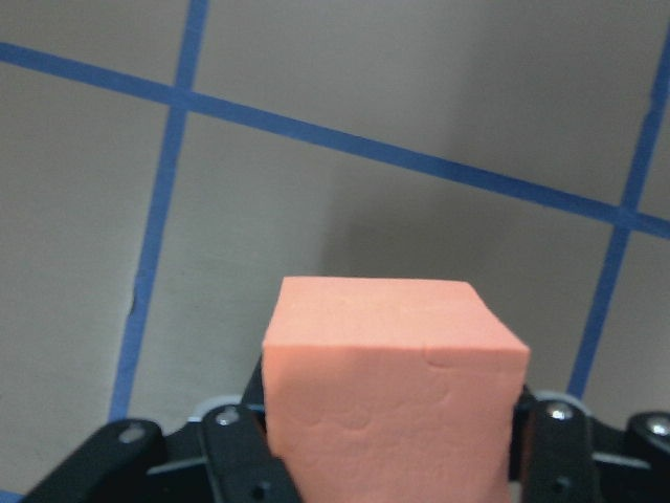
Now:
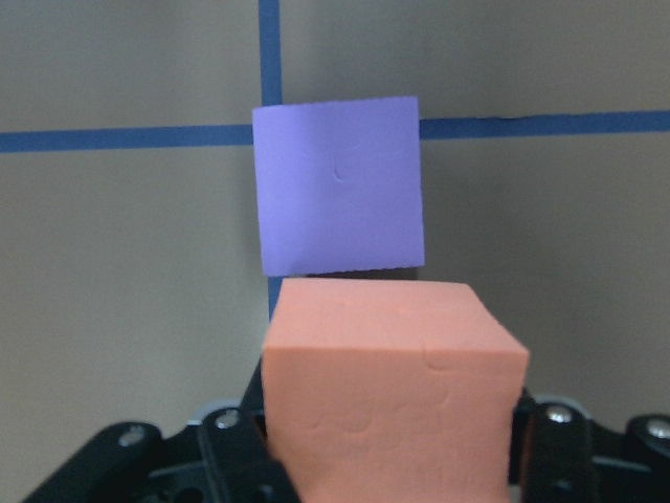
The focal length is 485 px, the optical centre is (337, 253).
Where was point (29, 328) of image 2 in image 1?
out of view
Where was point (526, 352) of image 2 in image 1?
moved
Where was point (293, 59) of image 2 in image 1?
out of view
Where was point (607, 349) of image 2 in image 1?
[67, 281]
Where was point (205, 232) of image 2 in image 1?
out of view
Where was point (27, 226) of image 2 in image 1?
out of view
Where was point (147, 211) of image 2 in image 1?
out of view
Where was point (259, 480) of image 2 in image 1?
on the gripper
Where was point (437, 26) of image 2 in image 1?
out of view
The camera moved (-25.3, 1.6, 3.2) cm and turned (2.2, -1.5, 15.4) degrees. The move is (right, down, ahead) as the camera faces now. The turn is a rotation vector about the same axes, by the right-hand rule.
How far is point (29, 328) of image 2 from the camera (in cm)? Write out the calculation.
Same point in image 1: out of view, so can't triangulate
Depth by eye ≈ 23.4 cm
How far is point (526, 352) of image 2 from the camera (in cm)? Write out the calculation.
Same point in image 1: it moved, so can't triangulate
Depth by eye ≈ 11.1 cm
